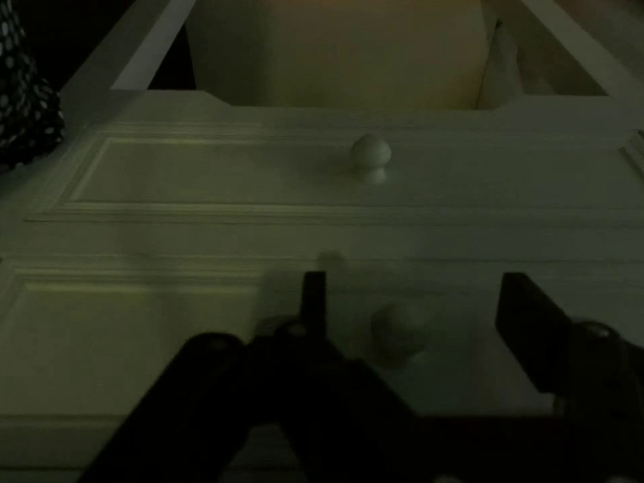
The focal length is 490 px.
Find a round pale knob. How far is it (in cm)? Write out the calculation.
Location: (369, 151)
Opposite edges: (364, 180), (375, 134)
Size in the image = sqrt((375 - 364)^2 + (180 - 134)^2) = 47 px
Real size ≈ 2.2 cm
Depth = focal length * real size / size in the image = 490 * 2.2 / 47 = 22.9 cm
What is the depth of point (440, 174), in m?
0.238
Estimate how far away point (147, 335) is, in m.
0.171
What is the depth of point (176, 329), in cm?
17.3
